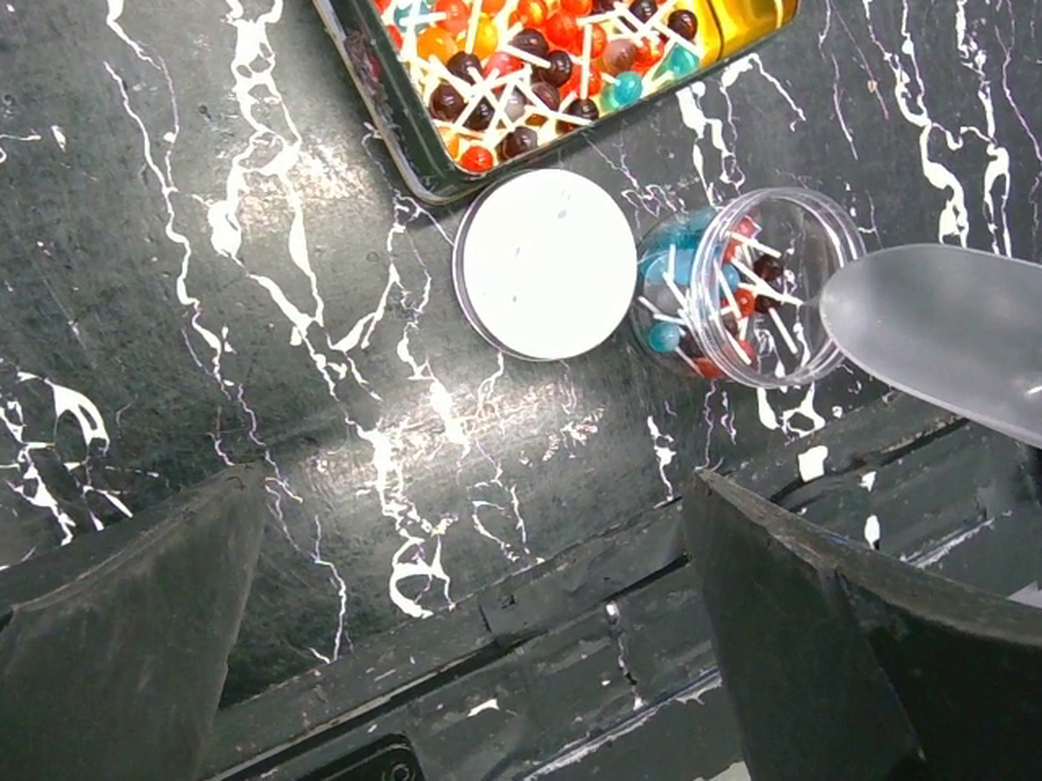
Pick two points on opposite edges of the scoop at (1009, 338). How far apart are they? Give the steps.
Physical size ≈ 5.9 cm
Opposite edges: (986, 426), (1029, 262)
Apparent size = √((1029 - 986)² + (426 - 262)²) = 170 px
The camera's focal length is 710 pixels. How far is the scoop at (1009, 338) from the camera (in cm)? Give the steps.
Distance = focal length × physical size / apparent size = 710 × 5.9 / 170 = 24.6 cm
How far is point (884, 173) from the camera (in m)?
0.374
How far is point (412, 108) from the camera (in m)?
0.242
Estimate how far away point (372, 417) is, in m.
0.299
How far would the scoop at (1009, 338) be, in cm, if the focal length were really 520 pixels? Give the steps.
Distance = focal length × physical size / apparent size = 520 × 5.9 / 170 = 18.0 cm
